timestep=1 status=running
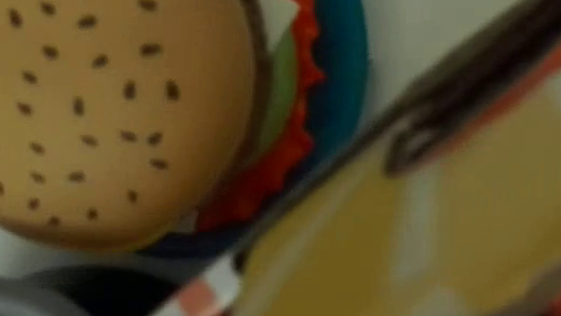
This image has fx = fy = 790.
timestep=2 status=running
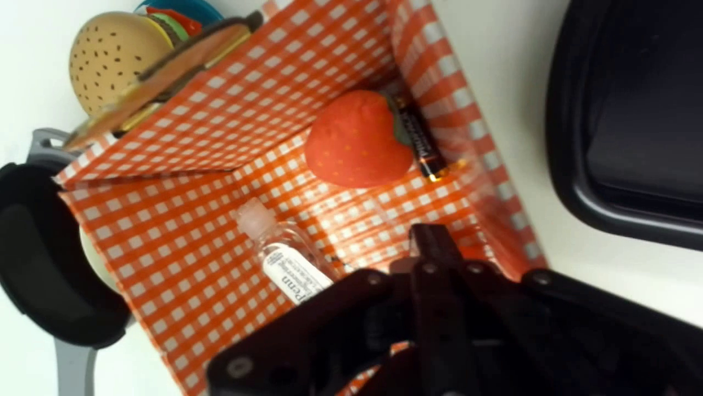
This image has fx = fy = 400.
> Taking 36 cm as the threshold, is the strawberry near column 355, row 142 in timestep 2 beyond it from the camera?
nope
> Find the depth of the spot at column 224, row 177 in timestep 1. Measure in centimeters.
14.7
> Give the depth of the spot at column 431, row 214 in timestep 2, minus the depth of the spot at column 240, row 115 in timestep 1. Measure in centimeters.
9.6
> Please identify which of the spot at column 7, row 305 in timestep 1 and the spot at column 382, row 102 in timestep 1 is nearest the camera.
spot at column 7, row 305 in timestep 1
